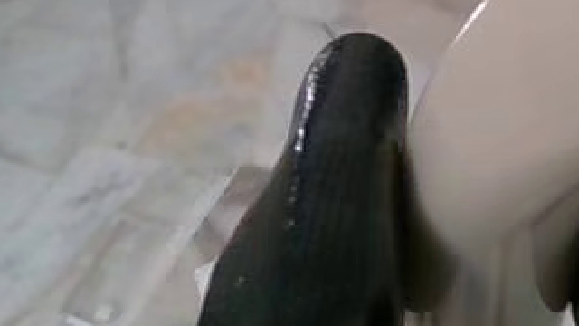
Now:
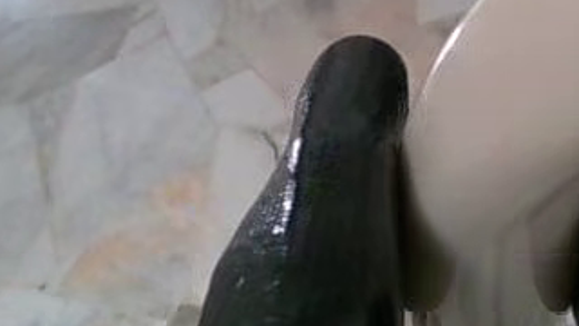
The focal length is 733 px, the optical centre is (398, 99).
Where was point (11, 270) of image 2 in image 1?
[92, 130]
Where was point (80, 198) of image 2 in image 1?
[154, 73]
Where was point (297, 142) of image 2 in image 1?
on the gripper
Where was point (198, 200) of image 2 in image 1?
[261, 79]
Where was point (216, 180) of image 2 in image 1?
[278, 63]
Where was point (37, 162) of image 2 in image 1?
[115, 42]
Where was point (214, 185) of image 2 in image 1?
[276, 67]
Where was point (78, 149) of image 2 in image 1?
[152, 32]
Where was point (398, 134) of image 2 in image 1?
on the gripper
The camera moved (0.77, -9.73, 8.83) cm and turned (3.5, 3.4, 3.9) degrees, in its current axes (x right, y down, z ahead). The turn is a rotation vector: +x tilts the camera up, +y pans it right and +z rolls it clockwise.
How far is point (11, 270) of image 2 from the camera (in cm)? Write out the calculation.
Same point in image 1: (92, 130)
Lens distortion: small
With the camera's turn undone = (92, 130) rotated by (-3.5, -3.4, -3.9) degrees = (42, 199)
Shift in y = 199 − 270 = -71 px
Pixels from centre = 199 − 99 = 100 px
Depth = (focal length × move down − pixels from centre × move ahead) ÷ shift = (733 × (-9.73) − 100 × 8.83) ÷ (-71) = (-7132.09 − 883) ÷ (-71) = -8015.09 ÷ (-71) = 112.9 cm
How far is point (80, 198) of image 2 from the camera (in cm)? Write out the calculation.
Same point in image 1: (154, 73)
Lens distortion: small
With the camera's turn undone = (154, 73) rotated by (-3.5, -3.4, -3.9) degrees = (105, 136)
Shift in y = 136 − 198 = -62 px
Pixels from centre = 136 − 99 = 37 px
Depth = (focal length × move down − pixels from centre × move ahead) ÷ shift = (733 × (-9.73) − 37 × 8.83) ÷ (-62) = (-7132.09 − 326.71) ÷ (-62) = -7458.8 ÷ (-62) = 120.3 cm
